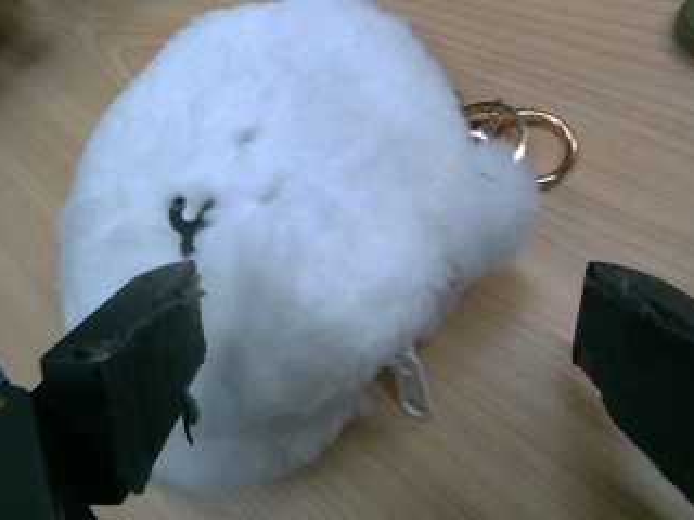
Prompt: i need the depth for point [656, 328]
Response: About 70 mm

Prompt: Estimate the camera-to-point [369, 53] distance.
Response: About 121 mm

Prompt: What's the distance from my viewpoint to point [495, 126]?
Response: About 146 mm

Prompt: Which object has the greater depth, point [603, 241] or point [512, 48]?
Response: Point [512, 48]

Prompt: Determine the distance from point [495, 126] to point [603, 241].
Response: About 49 mm

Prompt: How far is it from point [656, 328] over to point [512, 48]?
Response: About 120 mm

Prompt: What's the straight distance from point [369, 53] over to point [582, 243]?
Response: About 75 mm

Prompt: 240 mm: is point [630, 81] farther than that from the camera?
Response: No

